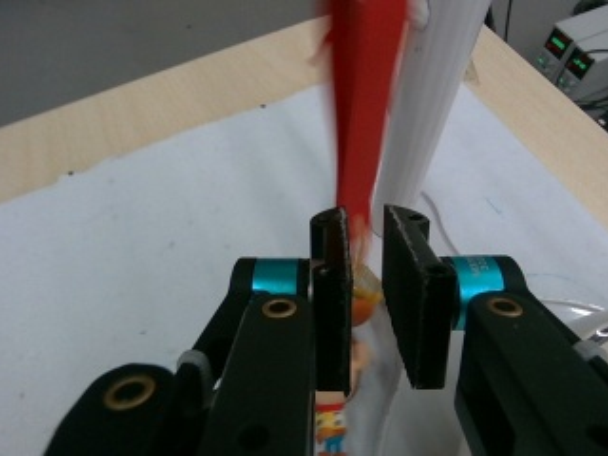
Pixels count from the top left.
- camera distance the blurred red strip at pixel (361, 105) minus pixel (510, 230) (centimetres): -9.2
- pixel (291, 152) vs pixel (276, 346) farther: pixel (291, 152)
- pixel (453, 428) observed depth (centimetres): 16.8
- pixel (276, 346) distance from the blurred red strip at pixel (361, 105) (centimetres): 8.6
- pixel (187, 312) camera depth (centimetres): 21.4
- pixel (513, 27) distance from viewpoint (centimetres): 132.3
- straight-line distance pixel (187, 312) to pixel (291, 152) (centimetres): 11.5
